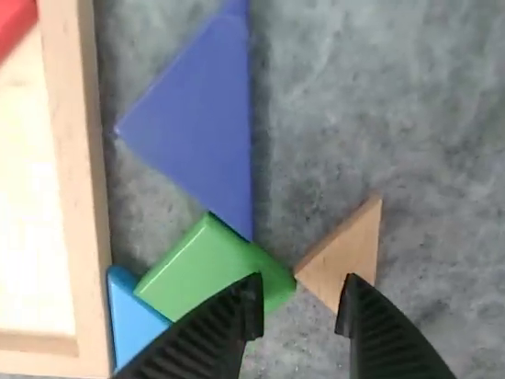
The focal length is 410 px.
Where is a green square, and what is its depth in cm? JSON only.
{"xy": [209, 264], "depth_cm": 12.1}
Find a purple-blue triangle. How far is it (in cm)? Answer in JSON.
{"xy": [202, 124], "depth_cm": 10.7}
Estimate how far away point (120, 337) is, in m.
0.13
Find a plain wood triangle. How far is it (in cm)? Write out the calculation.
Position in the image: (343, 258)
Opposite edges: (333, 231), (375, 281)
Apparent size = sqrt((375 - 333)^2 + (281 - 231)^2) = 65 px
True size: about 2.0 cm
Depth = focal length * true size / apparent size = 410 * 2.0 / 65 = 12.6 cm
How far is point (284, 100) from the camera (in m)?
0.11
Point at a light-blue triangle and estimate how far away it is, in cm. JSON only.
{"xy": [130, 313], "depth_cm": 12.8}
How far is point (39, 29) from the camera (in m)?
0.10
